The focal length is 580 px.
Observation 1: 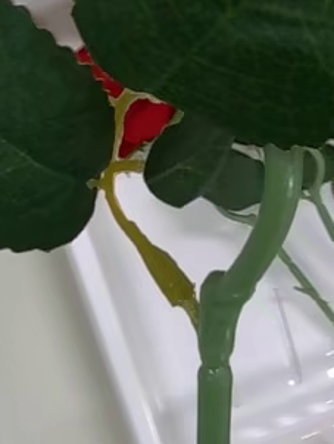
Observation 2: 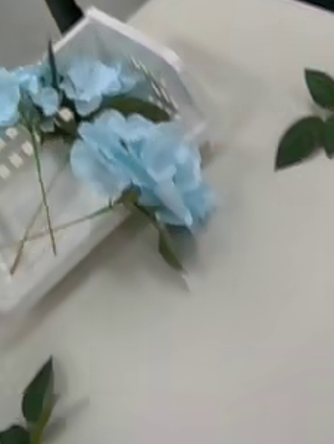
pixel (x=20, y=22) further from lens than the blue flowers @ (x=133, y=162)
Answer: Yes.
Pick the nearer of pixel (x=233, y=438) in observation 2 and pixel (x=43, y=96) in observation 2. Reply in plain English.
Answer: Pixel (x=233, y=438) in observation 2, by the look of it.
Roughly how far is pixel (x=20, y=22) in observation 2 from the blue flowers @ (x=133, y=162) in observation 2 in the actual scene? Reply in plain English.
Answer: Straight line: 1.767 metres.
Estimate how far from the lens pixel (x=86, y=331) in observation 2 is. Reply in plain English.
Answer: Looks like 0.648 metres.
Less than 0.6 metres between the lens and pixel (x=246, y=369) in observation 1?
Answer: Yes.
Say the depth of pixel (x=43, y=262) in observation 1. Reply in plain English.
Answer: Estimated at 0.381 metres.
